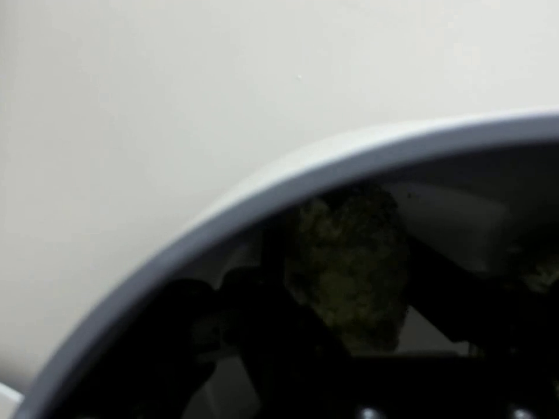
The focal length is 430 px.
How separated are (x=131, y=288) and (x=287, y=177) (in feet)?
0.278

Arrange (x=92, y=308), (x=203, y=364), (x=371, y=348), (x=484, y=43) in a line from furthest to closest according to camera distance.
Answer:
1. (x=92, y=308)
2. (x=484, y=43)
3. (x=371, y=348)
4. (x=203, y=364)

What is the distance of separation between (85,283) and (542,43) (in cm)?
21.0

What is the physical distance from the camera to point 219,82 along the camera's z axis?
170 mm

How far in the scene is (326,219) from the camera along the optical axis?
0.443 feet

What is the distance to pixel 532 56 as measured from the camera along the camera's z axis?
0.542 ft

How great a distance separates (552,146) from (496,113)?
0.075 ft

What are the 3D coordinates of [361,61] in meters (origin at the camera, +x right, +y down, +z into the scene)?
(0.032, -0.057, 0.167)

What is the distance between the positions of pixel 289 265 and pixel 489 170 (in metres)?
0.083

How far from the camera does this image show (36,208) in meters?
0.182

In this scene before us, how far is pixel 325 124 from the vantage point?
172 mm

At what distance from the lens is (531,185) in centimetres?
16.0

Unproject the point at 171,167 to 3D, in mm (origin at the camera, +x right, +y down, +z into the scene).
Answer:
(-45, -18, 177)

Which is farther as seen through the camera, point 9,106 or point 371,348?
point 9,106

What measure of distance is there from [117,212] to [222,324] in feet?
0.297

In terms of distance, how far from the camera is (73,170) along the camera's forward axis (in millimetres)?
178

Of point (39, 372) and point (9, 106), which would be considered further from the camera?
point (39, 372)

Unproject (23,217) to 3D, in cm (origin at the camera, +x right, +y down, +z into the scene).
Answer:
(-11.3, 0.4, 18.3)

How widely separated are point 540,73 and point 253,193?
0.388 feet

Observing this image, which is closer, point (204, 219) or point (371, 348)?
point (371, 348)

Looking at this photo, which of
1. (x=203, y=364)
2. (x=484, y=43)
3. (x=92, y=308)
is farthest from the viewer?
(x=92, y=308)

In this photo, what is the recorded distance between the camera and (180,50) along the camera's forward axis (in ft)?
0.553

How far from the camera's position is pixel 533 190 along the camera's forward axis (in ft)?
0.527
